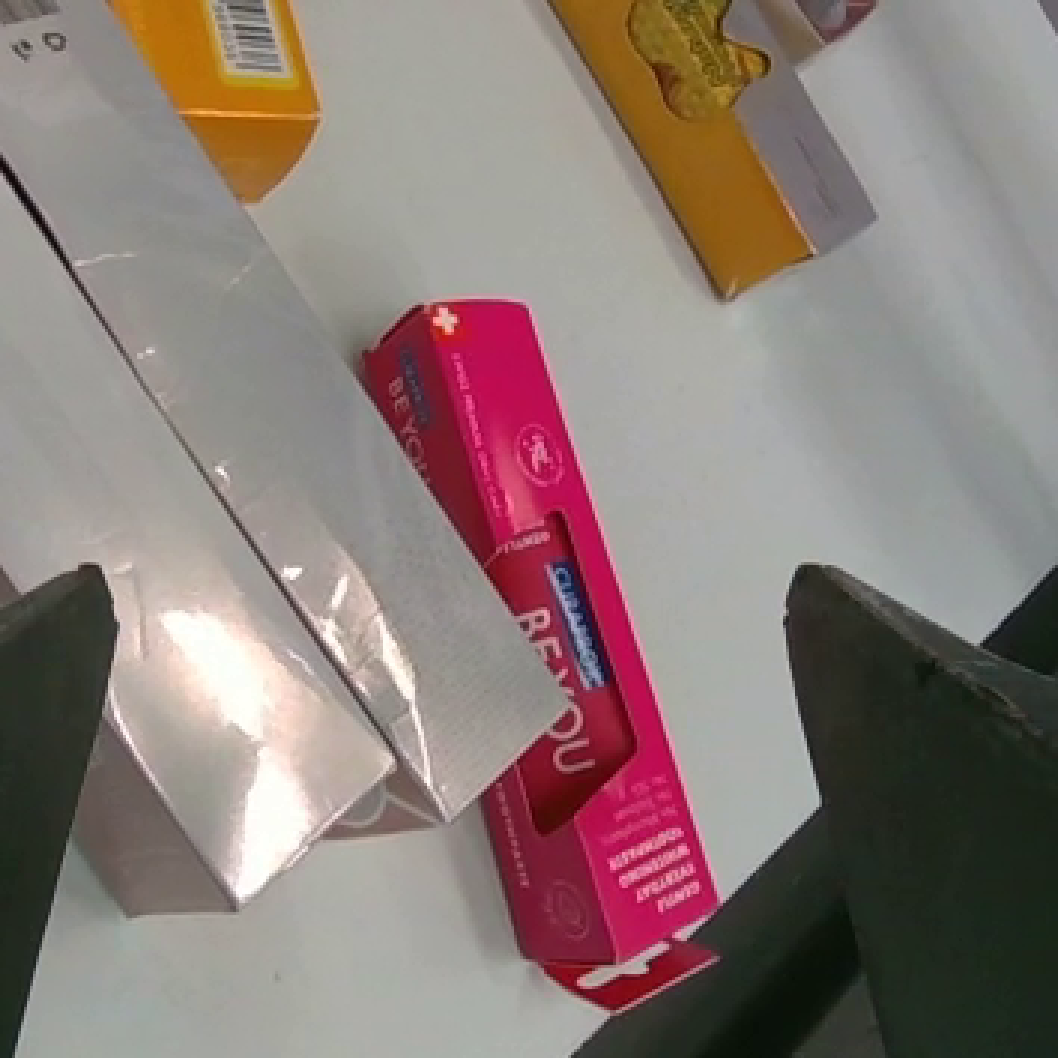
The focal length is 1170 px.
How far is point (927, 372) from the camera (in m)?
0.46
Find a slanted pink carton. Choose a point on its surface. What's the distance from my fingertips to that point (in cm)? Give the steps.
Where the fingertips would meet: at (444, 596), depth ≈ 14.9 cm
Slanted pink carton: at (590, 823), depth ≈ 26.5 cm
Forward = object depth − fingertip depth = 26.5 − 14.9 = 11.6 cm
Right of the fingertips ≈ 3.2 cm
Down from the fingertips ≈ 6.5 cm
Total distance = √(forward² + right² + down²) = √(11.6² + 3.2² + 6.5²) = 13.7 cm
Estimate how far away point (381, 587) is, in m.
0.22
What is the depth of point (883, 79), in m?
0.52
